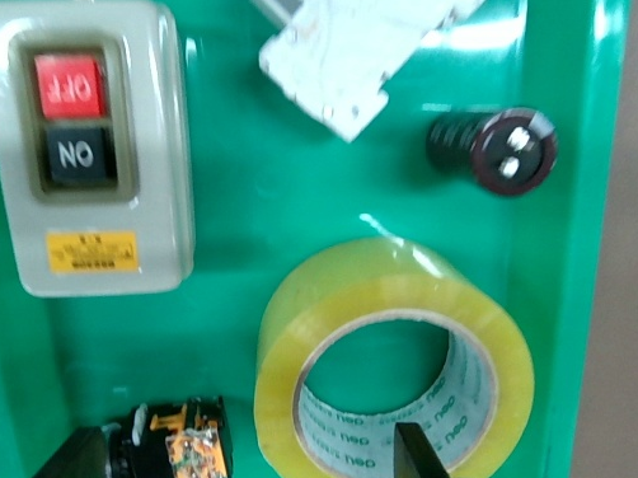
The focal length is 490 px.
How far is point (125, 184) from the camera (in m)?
0.161
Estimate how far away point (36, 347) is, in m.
0.219
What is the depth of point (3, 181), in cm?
15.9
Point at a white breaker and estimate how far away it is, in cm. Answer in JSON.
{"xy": [361, 20], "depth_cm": 16.4}
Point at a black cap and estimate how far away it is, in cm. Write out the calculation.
Pixel: (501, 151)
Edges: (491, 112), (491, 192)
Span in pixels = 192 - 112 = 80 px
Actual span: about 2.7 cm
Distance = focal length * actual span / span in pixels = 490 * 2.7 / 80 = 16.5 cm
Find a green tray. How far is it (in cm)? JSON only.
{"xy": [254, 205], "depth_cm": 21.5}
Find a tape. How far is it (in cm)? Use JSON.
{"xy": [304, 359], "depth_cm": 18.6}
